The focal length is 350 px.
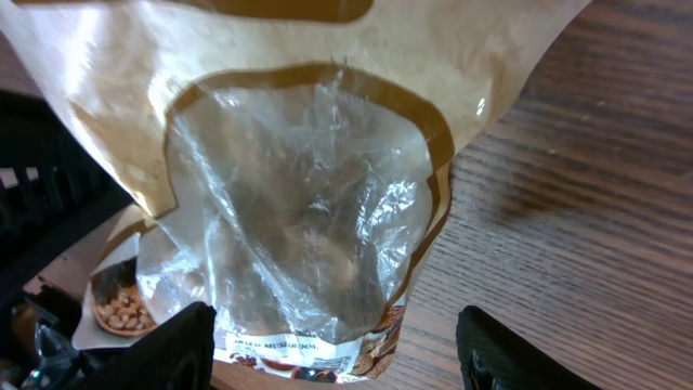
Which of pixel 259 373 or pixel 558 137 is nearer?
pixel 558 137

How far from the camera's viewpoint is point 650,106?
7.7cm

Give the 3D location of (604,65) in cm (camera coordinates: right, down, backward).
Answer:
(5.8, -2.8, -7.7)

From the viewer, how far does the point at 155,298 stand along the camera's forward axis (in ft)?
0.45

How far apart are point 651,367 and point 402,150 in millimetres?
109

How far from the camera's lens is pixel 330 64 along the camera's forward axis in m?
0.07

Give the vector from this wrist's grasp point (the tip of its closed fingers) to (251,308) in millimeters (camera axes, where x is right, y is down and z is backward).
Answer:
(-29, 1, -16)

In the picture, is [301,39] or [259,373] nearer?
[301,39]

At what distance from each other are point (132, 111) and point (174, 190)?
2.3 cm

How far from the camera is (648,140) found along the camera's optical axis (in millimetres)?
80

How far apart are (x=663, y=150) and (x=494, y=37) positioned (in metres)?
0.05

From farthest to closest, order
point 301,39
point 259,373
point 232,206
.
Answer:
point 259,373 → point 232,206 → point 301,39

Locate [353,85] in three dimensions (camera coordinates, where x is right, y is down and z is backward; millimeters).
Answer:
(2, -23, -75)

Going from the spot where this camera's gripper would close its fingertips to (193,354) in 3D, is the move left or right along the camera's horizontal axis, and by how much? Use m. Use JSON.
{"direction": "left", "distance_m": 0.035}

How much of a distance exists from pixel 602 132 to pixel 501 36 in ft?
0.12

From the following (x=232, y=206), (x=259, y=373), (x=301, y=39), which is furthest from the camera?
(x=259, y=373)

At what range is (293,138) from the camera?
0.271ft

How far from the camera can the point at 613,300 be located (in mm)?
104

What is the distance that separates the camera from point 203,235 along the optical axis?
0.10 metres

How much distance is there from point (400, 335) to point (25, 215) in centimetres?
13.9

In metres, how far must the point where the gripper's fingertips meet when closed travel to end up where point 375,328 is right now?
0.02

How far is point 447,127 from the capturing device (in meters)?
0.08

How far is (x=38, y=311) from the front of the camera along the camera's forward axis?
350 mm

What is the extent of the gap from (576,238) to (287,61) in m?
0.09

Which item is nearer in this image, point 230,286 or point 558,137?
point 558,137

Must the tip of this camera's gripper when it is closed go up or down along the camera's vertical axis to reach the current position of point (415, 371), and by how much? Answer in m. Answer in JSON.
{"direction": "down", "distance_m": 0.048}

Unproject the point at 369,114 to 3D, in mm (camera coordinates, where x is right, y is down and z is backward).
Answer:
(6, -17, -77)
